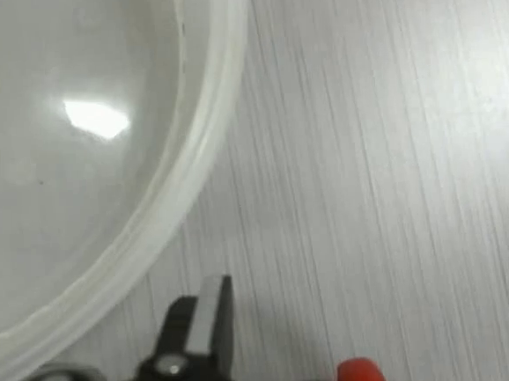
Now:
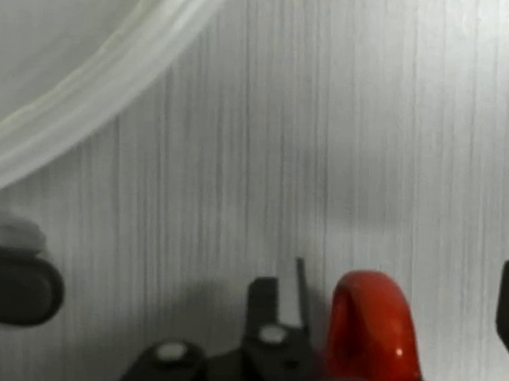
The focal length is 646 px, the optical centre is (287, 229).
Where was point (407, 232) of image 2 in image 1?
[394, 322]
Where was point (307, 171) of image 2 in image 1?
[303, 287]
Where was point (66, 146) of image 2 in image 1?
[107, 308]
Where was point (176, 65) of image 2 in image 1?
[187, 225]
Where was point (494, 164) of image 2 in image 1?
[455, 253]
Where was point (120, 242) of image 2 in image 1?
hidden
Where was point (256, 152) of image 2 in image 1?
[260, 280]
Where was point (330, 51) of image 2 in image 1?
[303, 191]
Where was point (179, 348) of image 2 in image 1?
on the gripper
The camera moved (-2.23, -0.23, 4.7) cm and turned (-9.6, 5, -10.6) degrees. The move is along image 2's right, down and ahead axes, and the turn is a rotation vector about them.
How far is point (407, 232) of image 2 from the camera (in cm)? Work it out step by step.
Match in image 1: (394, 322)
Lens distortion: small
With the camera's turn undone = (394, 322) rotated by (9.6, -5, 10.6) degrees = (327, 226)
Disparity in x = 327 - 407 = -80 px
Pixels from centre = 327 - 287 = 40 px
Depth = (focal length × move right - pixels from centre × move ahead) / disparity = (646 × (-2.23) - 40 × 4.7) / (-80) = (-1440.58 - 188) / (-80) = -1628.58 / (-80) = 20.4 cm
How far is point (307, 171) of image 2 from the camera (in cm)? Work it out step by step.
Match in image 1: (303, 287)
Lens distortion: small
With the camera's turn undone = (303, 287) rotated by (9.6, -5, 10.6) degrees = (246, 176)
Disparity in x = 246 - 307 = -61 px
Pixels from centre = 246 - 287 = -41 px
Depth = (focal length × move right - pixels from centre × move ahead) / disparity = (646 × (-2.23) - (-41) × 4.7) / (-61) = (-1440.58 - (-192.7)) / (-61) = -1247.88 / (-61) = 20.5 cm
